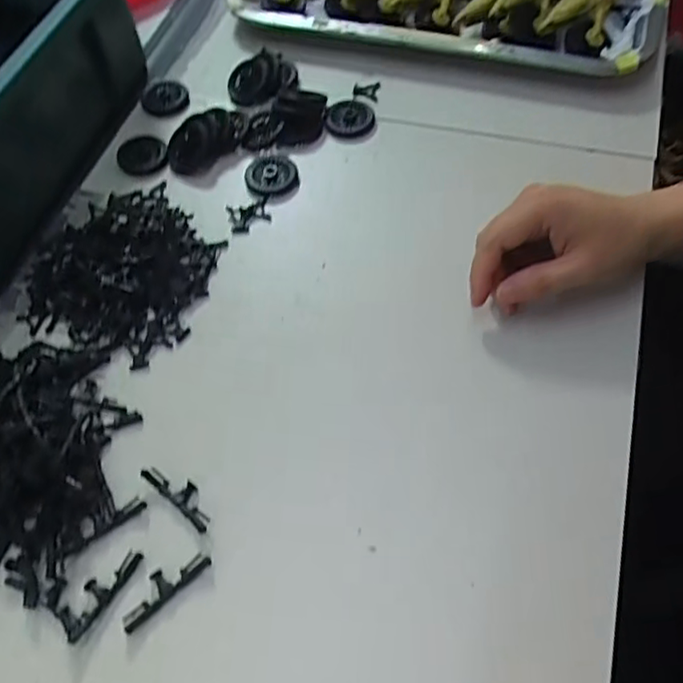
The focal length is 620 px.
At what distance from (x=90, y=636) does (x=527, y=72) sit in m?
0.462

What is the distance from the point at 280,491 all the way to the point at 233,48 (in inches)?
15.65

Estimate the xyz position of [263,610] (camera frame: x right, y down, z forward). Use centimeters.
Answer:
(-3.9, 13.5, 31.3)

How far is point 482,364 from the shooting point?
365 millimetres

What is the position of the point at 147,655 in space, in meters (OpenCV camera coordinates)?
(-0.093, 0.150, 0.299)

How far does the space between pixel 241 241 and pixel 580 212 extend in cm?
21.7

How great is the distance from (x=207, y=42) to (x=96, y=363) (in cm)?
33.6

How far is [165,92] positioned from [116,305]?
21.4 cm

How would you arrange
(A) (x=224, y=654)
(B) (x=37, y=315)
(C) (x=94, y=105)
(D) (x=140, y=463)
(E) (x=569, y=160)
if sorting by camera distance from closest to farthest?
(A) (x=224, y=654)
(D) (x=140, y=463)
(B) (x=37, y=315)
(E) (x=569, y=160)
(C) (x=94, y=105)

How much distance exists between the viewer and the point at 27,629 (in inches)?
12.00

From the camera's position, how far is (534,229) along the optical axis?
34.8cm

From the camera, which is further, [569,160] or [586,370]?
[569,160]

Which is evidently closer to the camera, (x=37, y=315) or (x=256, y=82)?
(x=37, y=315)

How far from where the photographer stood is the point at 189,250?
41.6 cm

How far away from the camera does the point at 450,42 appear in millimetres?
479

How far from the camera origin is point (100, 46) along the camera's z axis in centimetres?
45.3

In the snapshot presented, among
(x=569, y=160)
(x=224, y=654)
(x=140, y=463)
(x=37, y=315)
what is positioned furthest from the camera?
(x=569, y=160)

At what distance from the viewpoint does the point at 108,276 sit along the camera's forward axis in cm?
38.8

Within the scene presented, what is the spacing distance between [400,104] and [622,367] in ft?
0.849

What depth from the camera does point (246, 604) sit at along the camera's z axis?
313 millimetres

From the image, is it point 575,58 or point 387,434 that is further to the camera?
point 575,58

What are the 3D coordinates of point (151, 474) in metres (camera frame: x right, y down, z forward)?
(-0.103, 0.072, 0.339)

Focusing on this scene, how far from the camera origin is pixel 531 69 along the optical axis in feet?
1.532
